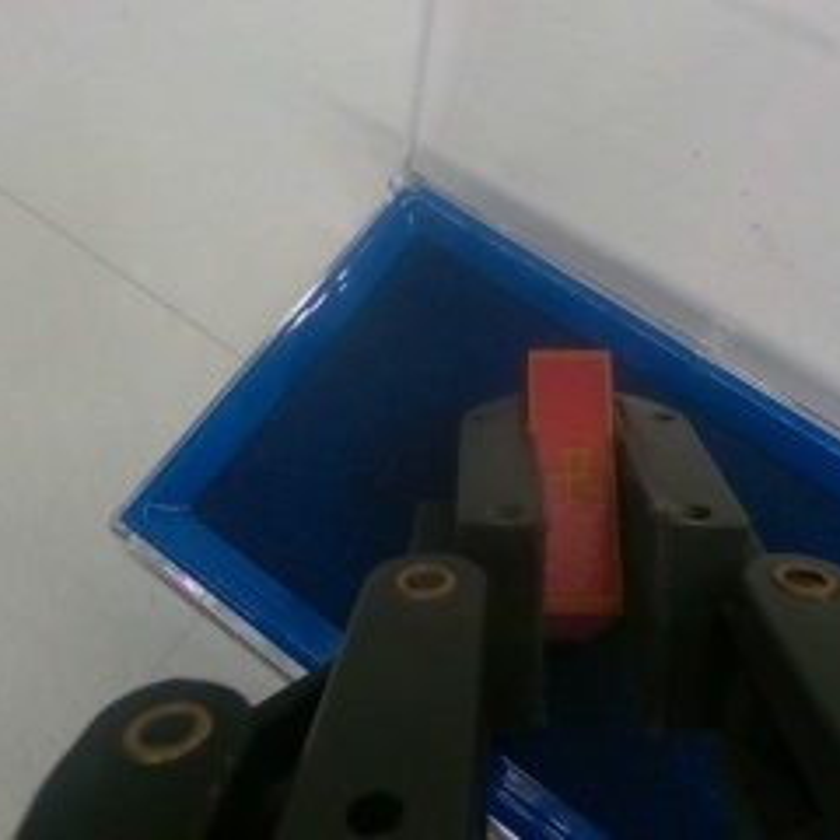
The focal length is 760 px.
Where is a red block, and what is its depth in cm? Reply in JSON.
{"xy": [568, 376], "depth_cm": 9.9}
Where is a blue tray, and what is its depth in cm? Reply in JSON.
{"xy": [274, 502], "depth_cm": 13.0}
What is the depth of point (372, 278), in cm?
14.4
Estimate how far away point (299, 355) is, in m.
0.138
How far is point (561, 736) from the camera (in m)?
0.118
